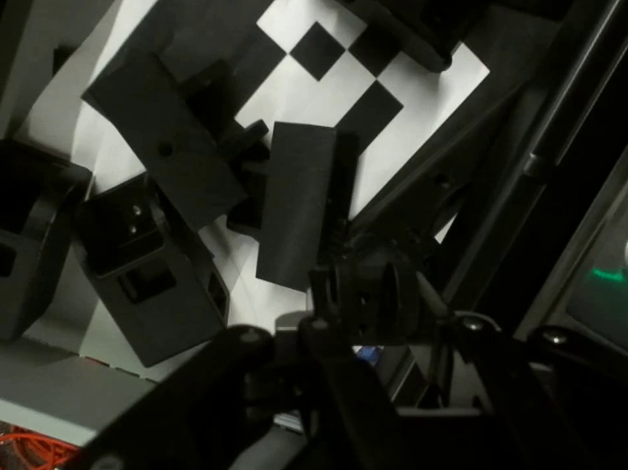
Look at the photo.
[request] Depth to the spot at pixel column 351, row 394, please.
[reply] 9.3 centimetres
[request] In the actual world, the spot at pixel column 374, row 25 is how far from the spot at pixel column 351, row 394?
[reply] 19.6 centimetres
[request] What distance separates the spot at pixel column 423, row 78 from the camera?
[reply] 25.1 centimetres
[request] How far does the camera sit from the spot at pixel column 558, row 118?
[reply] 22.3 centimetres
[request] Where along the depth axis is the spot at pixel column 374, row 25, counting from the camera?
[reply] 23.6 centimetres
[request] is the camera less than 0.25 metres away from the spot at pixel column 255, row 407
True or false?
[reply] true
